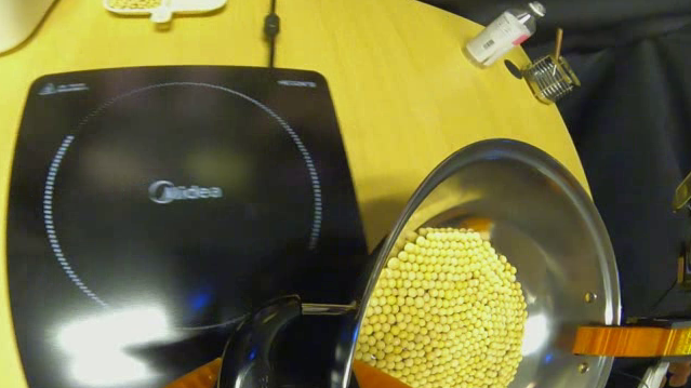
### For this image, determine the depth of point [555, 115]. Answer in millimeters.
653

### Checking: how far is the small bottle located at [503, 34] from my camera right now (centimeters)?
46.3

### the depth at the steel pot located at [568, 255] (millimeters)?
225

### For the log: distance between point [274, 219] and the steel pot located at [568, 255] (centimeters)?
22.8

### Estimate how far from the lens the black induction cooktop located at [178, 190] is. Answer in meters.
0.213

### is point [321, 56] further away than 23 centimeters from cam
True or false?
True

